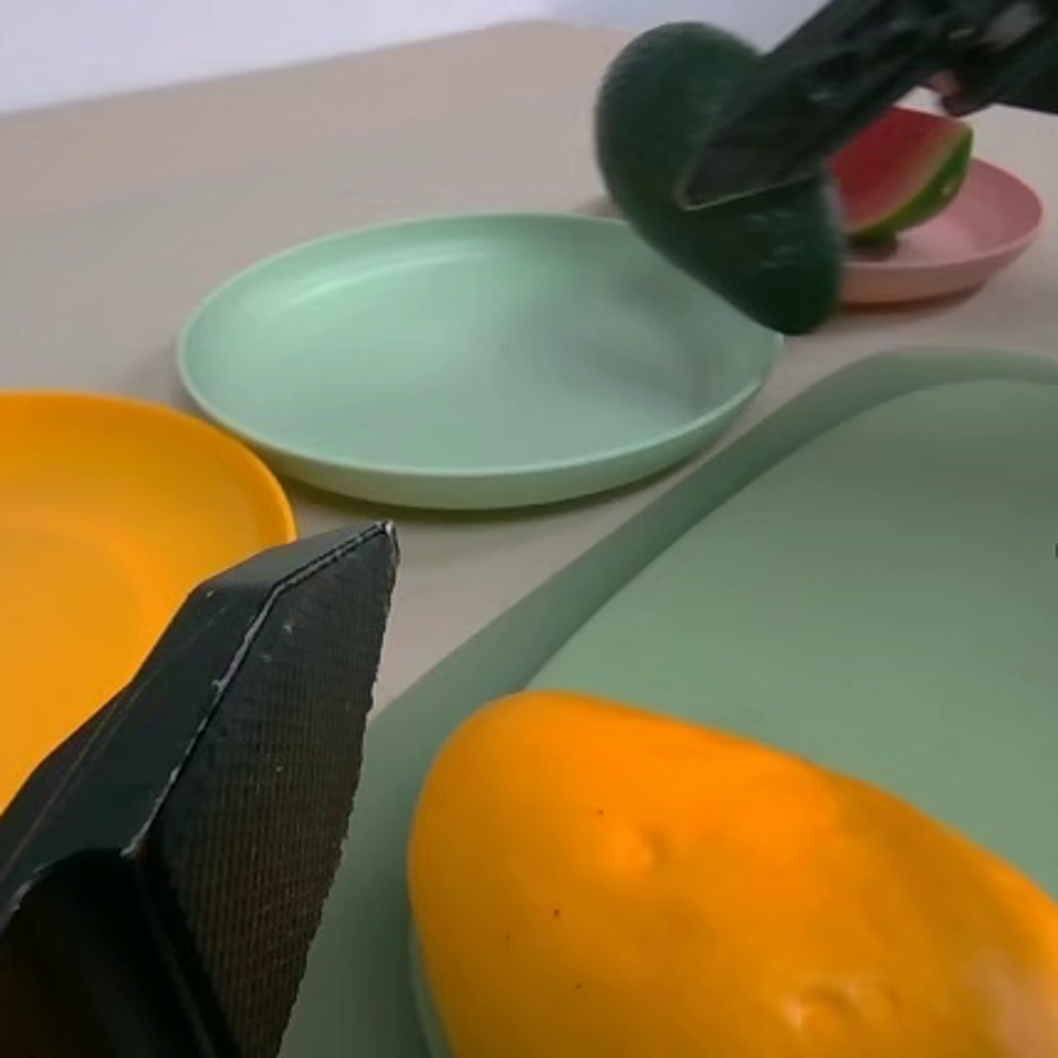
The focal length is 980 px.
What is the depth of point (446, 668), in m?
0.21
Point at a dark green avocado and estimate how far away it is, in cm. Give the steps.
Pixel: (772, 248)
Endpoints: (634, 40), (804, 332)
Size in pixels = sqrt((804 - 634)^2 + (332 - 40)^2) = 338 px
Real size ≈ 10.1 cm
Distance = focal length * real size / size in pixels = 980 * 10.1 / 338 = 29.3 cm
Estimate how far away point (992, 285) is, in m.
0.41
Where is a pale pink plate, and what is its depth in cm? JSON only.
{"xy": [915, 278], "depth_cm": 37.7}
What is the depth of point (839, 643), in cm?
22.1
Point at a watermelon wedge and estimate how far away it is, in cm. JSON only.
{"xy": [903, 169], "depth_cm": 40.1}
